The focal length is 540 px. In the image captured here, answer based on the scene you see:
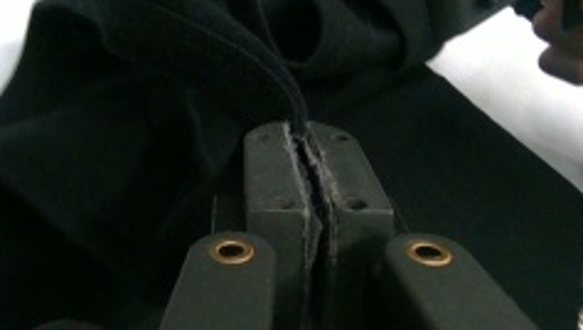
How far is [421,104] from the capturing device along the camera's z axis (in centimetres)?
33.2

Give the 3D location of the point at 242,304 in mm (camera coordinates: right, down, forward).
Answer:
(-6, 16, 61)

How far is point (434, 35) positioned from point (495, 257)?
0.130 m

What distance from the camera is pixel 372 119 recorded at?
0.977 ft

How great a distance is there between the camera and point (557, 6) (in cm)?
26.4

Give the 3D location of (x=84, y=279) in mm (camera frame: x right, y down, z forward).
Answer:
(-66, 36, 167)

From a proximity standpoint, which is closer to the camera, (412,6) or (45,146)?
(45,146)

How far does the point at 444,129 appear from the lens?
328 mm

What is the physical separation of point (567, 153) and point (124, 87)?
0.323 m

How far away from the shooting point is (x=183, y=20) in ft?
0.344

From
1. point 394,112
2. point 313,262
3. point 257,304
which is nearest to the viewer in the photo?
point 257,304

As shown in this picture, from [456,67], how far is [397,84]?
0.291ft

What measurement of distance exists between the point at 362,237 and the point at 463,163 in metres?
0.252

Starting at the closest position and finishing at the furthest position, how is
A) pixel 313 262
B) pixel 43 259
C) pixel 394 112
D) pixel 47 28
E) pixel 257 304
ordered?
pixel 257 304 < pixel 313 262 < pixel 43 259 < pixel 47 28 < pixel 394 112

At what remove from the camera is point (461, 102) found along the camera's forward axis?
35.9 cm

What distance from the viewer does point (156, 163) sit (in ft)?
0.651

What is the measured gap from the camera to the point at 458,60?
0.405m

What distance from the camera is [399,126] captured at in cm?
30.6

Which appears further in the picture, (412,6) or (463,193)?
(463,193)

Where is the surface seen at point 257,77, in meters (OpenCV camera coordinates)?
(-0.008, -0.019, 0.114)

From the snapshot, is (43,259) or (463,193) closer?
(43,259)

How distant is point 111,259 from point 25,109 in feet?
0.228

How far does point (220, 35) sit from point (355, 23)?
0.100m
